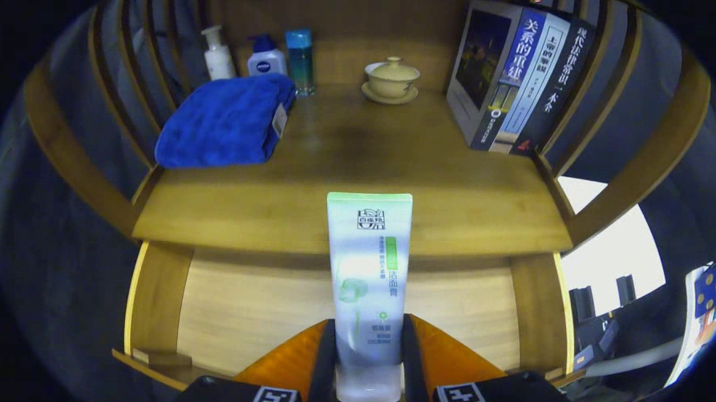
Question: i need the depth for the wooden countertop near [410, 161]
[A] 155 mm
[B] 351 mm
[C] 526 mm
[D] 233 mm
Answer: [B]

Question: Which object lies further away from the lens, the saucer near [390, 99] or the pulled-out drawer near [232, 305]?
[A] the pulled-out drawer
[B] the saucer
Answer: [B]

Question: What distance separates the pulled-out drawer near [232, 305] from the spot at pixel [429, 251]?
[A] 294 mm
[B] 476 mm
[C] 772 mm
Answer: [A]

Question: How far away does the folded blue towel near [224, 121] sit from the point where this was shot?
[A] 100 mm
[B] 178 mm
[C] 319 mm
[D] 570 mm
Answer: [C]

